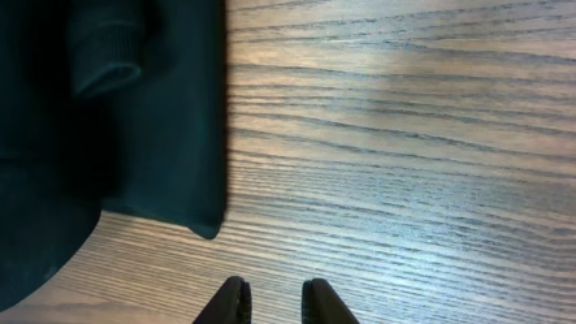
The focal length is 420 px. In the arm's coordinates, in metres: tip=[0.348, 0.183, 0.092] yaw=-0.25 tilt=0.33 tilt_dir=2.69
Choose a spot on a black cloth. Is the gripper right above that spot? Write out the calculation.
Black cloth: at (42, 14)
Going straight down, the gripper lands at: (347, 148)
Offset right in the picture ≈ -0.132 m
Offset up in the picture ≈ 0.054 m
Picture right, in the arm's axes = (cos(yaw), sin(yaw)) = (cos(-0.25), sin(-0.25)) = (0.969, -0.247)
Picture up, in the arm's axes = (-sin(yaw), cos(yaw)) = (0.247, 0.969)
Move = offset right · picture right + offset up · picture up = -0.132 · (0.969, -0.247) + 0.054 · (0.247, 0.969) = (-0.115, 0.085) m
Goal = tip + move = (0.348, 0.183) + (-0.115, 0.085) = (0.233, 0.268) m
Length of the move = √((-0.115)² + 0.085²) = 0.143 m
Lined up (within 0.02 m)? 0.143 ≥ 0.02, so no
